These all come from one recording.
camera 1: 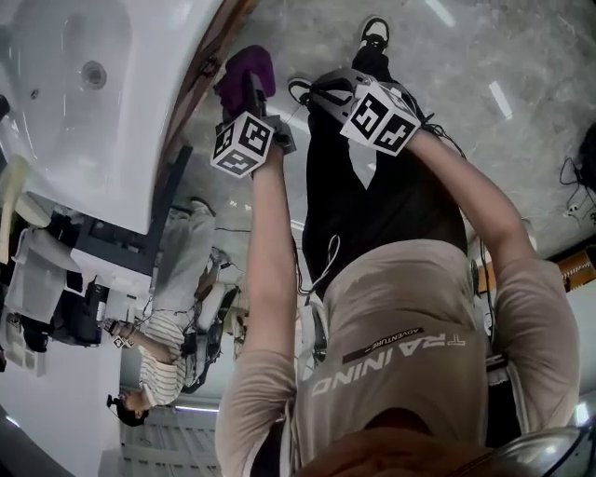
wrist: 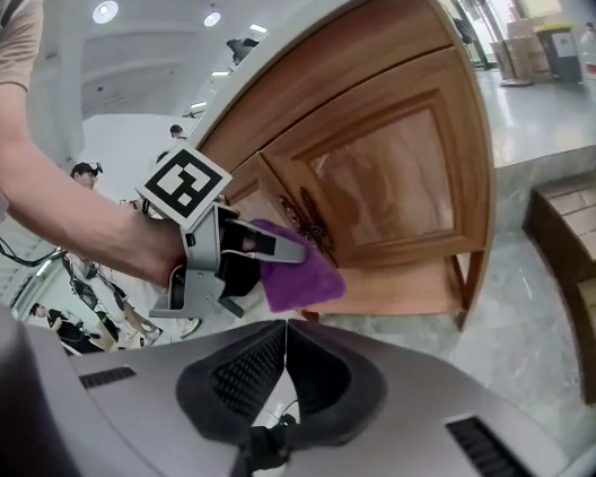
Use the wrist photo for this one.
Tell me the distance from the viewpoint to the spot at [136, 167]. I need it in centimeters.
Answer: 242.1 cm
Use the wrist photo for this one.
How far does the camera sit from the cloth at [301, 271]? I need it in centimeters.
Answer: 20.8 cm
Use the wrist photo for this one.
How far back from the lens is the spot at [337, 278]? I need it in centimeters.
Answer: 22.1 cm
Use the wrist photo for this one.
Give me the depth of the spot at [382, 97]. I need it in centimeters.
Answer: 14.7 cm
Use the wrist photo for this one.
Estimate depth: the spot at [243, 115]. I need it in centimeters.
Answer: 20.8 cm
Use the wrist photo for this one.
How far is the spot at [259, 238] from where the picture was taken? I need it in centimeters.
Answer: 16.8 cm
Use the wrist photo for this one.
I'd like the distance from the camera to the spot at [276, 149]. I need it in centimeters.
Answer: 23.4 cm
